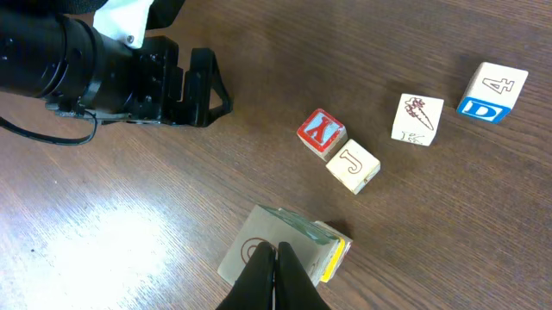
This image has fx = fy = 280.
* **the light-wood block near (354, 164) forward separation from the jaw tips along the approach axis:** 0.124 m
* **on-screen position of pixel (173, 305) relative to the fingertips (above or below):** below
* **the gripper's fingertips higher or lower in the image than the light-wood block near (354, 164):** lower
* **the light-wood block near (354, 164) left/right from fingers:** 0.062 m to the right
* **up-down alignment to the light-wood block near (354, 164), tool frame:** 0.027 m down
